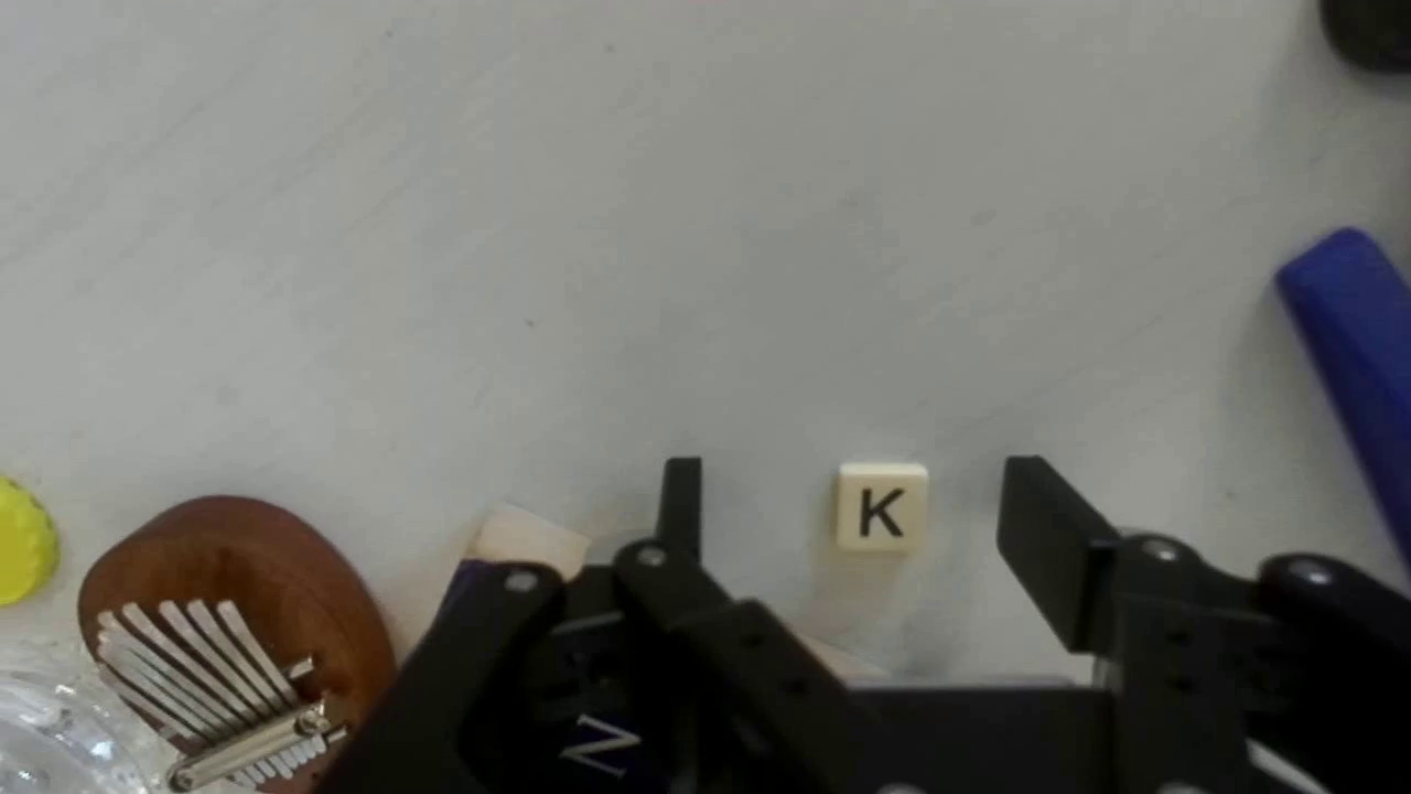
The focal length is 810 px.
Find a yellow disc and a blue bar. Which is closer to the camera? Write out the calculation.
Yellow disc: pixel (22, 542), depth: about 17.2 cm
Blue bar: pixel (1358, 363), depth: about 15.2 cm
Depths: 15.2 < 17.2
Answer: blue bar
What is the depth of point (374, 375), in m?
0.165
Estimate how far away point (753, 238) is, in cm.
15.6
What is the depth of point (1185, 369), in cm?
16.5
